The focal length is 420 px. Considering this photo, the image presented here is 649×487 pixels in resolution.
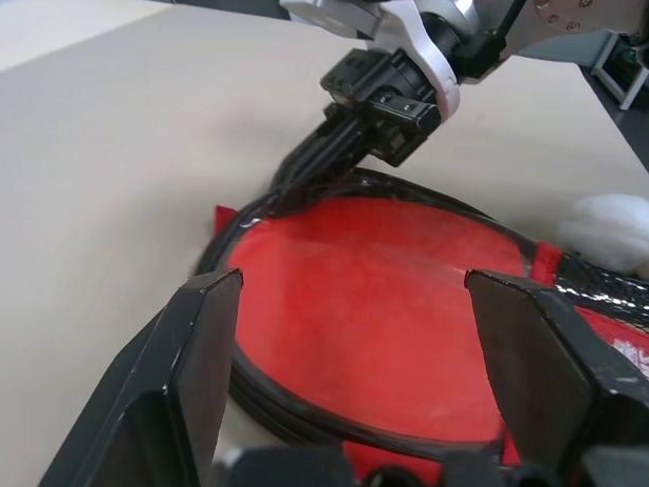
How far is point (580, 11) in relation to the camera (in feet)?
0.69

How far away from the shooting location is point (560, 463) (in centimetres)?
6.4

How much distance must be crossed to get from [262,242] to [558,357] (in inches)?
7.14

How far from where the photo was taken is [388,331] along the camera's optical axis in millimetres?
199

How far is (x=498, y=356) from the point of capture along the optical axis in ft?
0.28

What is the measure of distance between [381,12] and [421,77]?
3.8 cm

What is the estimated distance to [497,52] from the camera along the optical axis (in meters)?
0.21

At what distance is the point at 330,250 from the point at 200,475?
0.17 metres

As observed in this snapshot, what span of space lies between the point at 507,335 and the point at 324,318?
0.13 m

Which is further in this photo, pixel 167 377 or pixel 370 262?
pixel 370 262

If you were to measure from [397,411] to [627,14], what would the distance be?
0.22 m

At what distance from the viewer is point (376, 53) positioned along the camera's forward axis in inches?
8.65

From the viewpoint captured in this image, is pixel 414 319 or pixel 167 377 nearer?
pixel 167 377

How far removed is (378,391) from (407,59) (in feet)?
0.53

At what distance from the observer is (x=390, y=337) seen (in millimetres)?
197

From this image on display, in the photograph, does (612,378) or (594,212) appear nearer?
(612,378)

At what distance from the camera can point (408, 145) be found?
221 mm

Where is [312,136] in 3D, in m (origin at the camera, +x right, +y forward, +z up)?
(-0.007, 0.242, 0.062)

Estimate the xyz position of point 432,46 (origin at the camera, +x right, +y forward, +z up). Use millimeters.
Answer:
(53, 204, 97)

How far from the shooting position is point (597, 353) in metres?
0.06

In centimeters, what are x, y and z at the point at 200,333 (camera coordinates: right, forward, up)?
(-2.1, 7.0, -1.5)
